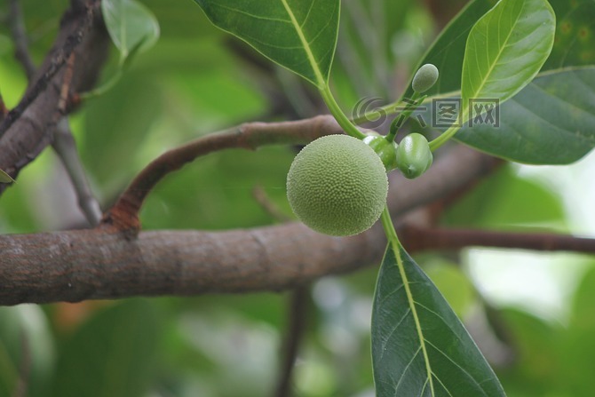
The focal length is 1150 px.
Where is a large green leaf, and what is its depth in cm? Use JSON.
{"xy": [558, 85], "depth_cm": 57.7}
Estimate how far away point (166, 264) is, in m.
0.49
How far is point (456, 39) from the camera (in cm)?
54.9
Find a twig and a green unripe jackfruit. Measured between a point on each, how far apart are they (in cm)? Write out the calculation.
Twig: pixel (204, 147), depth: about 48.3 cm
Green unripe jackfruit: pixel (337, 186), depth: about 44.1 cm
Gap in the image plane: about 6.1 cm
Depth gap = 48.3 - 44.1 = 4.2 cm
Straight-line distance = sqrt(gap in the image plane^2 + depth gap^2) = sqrt(6.1^2 + 4.2^2) = 7.4 cm
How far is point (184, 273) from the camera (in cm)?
50.0
